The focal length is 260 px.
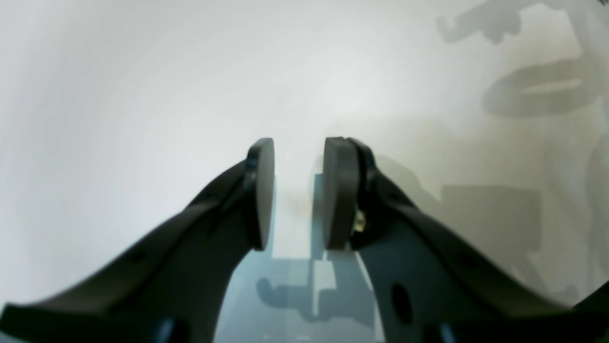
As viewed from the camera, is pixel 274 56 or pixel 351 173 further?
pixel 274 56

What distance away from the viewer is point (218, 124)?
0.552ft

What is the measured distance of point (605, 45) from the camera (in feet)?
0.49

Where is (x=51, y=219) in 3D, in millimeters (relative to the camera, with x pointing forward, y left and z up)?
(173, 176, -31)

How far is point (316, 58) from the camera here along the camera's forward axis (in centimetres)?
16.5

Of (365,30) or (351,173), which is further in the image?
(365,30)

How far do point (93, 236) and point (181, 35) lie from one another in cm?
14.7

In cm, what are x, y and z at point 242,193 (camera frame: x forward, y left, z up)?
(8.8, 2.3, -0.7)

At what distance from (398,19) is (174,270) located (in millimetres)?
180

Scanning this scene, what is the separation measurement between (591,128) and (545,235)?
0.07 meters

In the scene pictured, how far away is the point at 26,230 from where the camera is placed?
0.571 ft

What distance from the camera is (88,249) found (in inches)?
6.71

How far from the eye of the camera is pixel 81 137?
17.4cm

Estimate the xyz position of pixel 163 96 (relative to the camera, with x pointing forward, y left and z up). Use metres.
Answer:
(0.171, 0.097, 0.052)

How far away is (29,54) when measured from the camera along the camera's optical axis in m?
0.18

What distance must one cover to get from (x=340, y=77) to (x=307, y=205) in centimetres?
8.3

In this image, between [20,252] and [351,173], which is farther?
[20,252]

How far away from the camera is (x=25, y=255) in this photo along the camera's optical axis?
0.17 metres

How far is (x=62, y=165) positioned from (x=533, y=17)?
12.51 inches

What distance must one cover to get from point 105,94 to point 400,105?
0.20 meters

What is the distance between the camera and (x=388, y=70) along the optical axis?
0.527 feet
